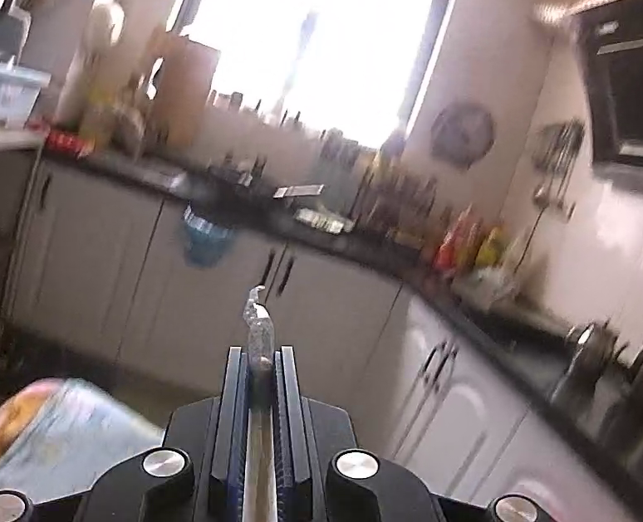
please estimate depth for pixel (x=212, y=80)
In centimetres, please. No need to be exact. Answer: About 196 cm from the camera.
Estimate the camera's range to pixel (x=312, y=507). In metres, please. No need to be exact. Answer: I'd say 0.08 m.
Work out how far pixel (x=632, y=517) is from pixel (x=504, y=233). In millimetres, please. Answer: Close to 1577 mm.
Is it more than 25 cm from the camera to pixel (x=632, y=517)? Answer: Yes
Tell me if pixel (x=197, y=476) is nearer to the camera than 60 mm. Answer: No
